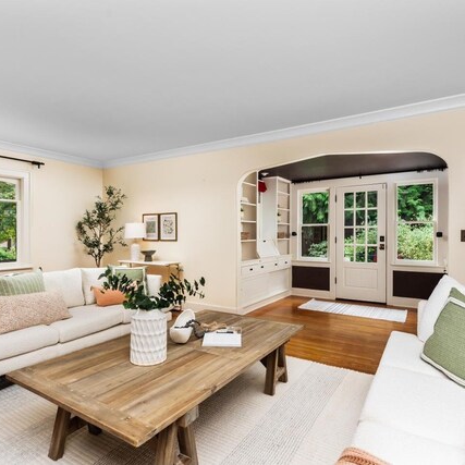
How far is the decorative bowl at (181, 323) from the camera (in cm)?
222.7
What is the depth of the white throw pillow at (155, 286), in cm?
377.4
